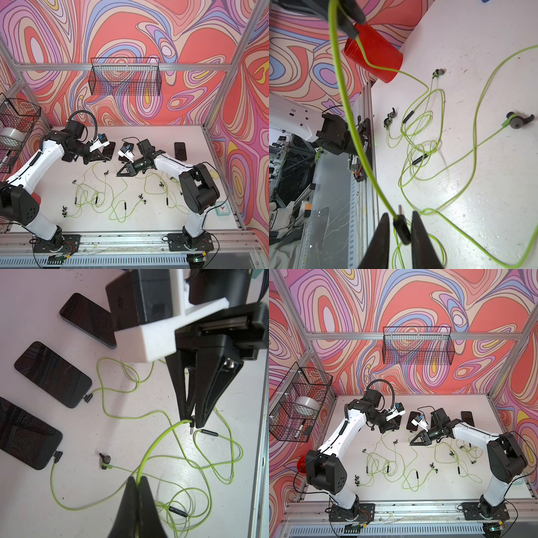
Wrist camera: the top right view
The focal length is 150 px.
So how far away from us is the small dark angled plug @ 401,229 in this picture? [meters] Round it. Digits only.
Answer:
0.09
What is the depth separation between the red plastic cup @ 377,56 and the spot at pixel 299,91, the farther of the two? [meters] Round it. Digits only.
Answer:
0.20
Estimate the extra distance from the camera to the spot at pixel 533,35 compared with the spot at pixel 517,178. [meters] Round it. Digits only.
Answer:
0.04
